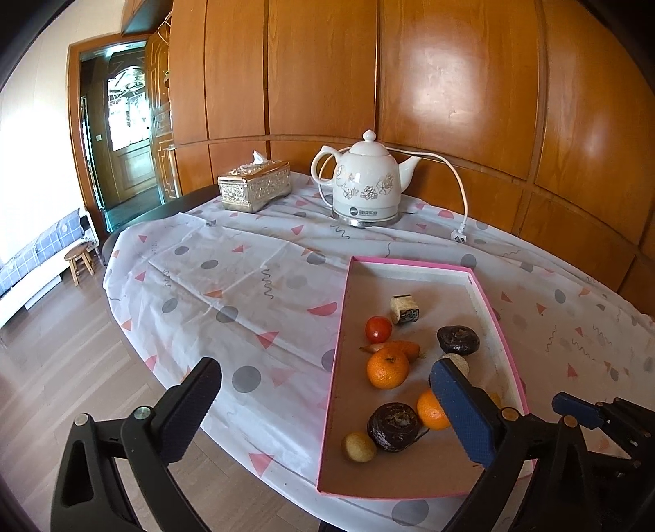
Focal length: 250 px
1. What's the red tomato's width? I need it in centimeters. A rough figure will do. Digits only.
3
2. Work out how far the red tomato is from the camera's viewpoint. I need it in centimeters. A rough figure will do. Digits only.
26
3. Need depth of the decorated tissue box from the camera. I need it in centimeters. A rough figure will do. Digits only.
56
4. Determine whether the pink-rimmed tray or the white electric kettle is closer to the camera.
pink-rimmed tray
